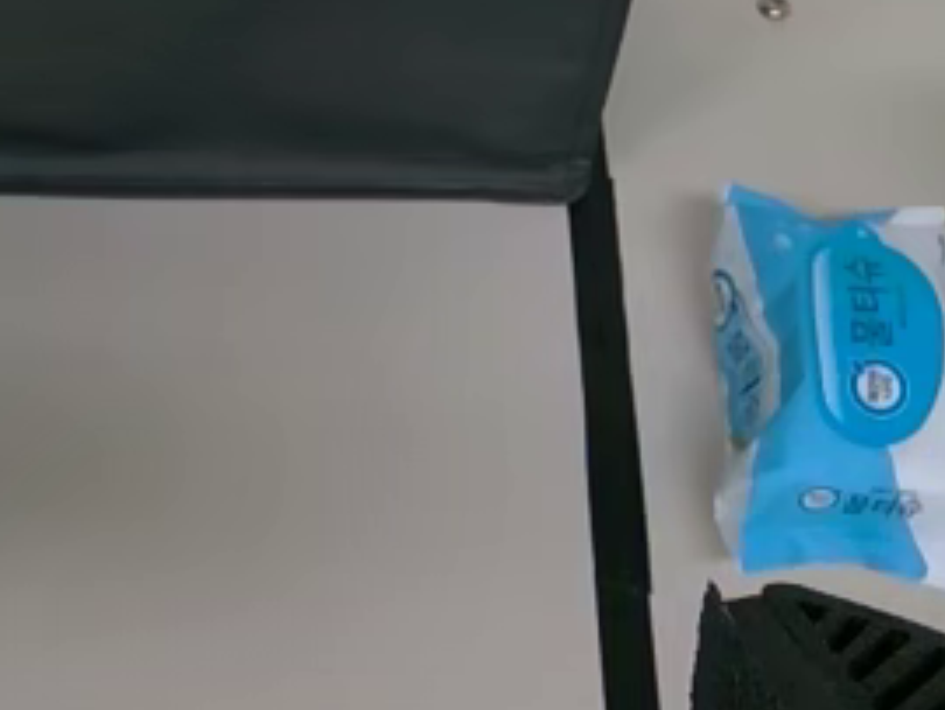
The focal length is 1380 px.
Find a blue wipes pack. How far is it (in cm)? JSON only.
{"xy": [859, 463], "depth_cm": 43.9}
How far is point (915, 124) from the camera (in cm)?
56.4
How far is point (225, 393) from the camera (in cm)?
50.4
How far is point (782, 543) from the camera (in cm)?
46.3
